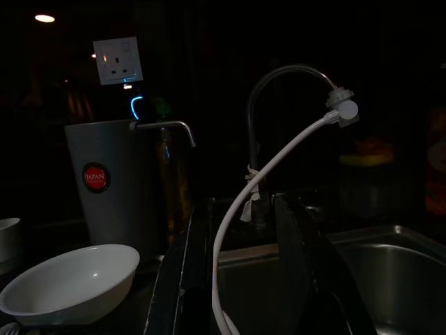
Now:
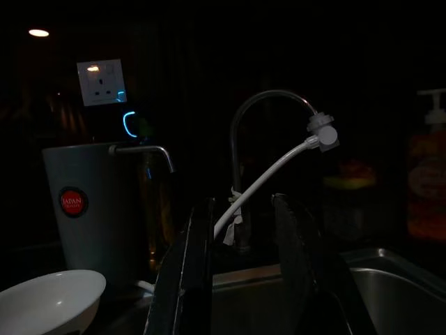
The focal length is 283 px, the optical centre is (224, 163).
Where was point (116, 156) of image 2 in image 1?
[135, 133]
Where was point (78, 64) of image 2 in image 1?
[94, 43]
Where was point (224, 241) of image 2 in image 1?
[241, 218]
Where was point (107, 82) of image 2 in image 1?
[123, 61]
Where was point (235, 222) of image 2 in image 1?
[252, 199]
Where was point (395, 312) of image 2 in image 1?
[413, 285]
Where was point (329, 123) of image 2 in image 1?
[350, 98]
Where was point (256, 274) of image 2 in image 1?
[273, 249]
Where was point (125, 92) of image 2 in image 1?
[141, 70]
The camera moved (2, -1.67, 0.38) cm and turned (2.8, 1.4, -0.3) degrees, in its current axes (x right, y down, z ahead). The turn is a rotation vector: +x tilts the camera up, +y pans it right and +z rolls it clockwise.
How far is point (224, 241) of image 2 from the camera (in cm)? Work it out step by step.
In image 1: (241, 218)
Lens distortion: small
With the camera's turn undone = (241, 218) rotated by (-2.8, -1.4, 0.3) degrees = (234, 233)
Parallax in x = 234 - 224 = 10 px
Pixels from centre = 234 - 224 = 10 px
Depth = (focal length × move right - pixels from centre × move ahead) / parallax = (283 × 2 - 10 × 0.38) / 10 = (566 - 3.8) / 10 = 562.2 / 10 = 56.2 cm
